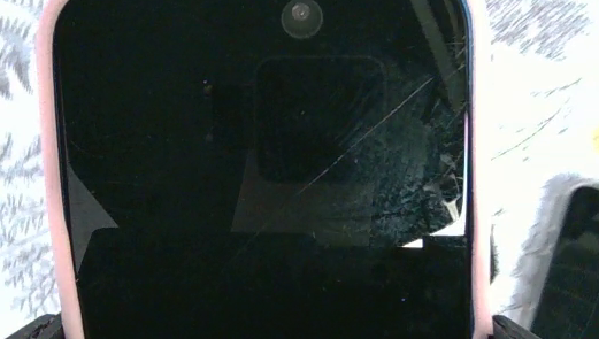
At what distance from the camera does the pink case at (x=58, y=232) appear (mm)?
82
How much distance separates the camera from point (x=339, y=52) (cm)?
8.1
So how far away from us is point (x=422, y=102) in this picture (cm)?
8.2
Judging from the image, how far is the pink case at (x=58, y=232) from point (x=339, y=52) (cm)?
5.6
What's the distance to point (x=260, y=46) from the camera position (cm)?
8.1
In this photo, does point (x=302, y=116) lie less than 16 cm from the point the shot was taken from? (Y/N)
Y
